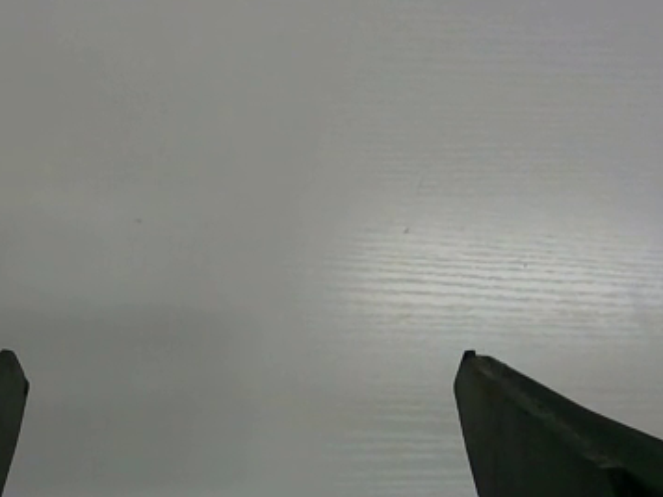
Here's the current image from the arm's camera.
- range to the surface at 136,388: 12 in
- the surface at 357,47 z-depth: 13 in
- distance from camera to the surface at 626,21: 14 in
